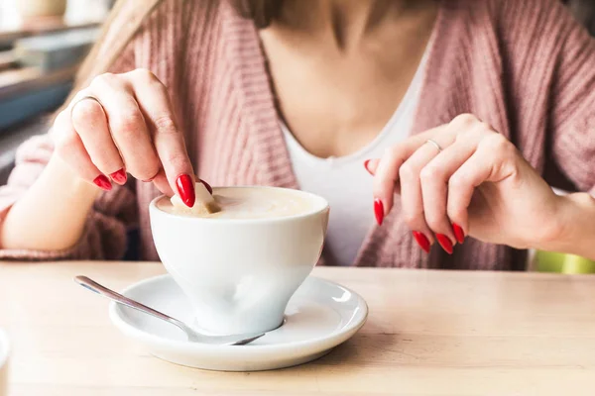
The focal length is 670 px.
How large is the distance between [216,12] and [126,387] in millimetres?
791

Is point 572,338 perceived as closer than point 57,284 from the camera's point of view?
Yes

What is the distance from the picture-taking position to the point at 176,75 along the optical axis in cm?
108

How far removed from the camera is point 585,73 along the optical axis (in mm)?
1041

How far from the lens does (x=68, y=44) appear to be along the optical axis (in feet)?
5.10

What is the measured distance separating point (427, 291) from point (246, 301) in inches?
10.1

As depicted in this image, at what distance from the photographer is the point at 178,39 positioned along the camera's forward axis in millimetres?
1080

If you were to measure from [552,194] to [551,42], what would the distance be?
1.31ft

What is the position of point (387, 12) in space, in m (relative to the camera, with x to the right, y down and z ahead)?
(0.15, -0.32, 1.14)

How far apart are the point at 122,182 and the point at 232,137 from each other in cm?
44

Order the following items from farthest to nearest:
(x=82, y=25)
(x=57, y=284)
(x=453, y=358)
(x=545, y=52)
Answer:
1. (x=82, y=25)
2. (x=545, y=52)
3. (x=57, y=284)
4. (x=453, y=358)

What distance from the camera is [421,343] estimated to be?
54 cm

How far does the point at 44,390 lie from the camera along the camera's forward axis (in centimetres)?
44

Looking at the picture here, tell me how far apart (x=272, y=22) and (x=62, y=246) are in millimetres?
537

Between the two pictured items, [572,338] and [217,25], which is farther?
[217,25]

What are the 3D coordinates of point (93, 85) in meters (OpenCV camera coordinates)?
(-0.19, -0.11, 0.63)

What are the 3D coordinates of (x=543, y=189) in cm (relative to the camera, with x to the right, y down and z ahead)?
(28, -1, 75)

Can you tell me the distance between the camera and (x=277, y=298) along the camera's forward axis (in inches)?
20.4

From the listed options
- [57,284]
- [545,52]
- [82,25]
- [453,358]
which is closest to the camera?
[453,358]

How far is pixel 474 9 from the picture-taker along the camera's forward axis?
1118 mm

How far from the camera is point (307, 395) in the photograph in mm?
443

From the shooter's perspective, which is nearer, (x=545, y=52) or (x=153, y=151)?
(x=153, y=151)

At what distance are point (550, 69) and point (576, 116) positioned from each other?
0.08 meters
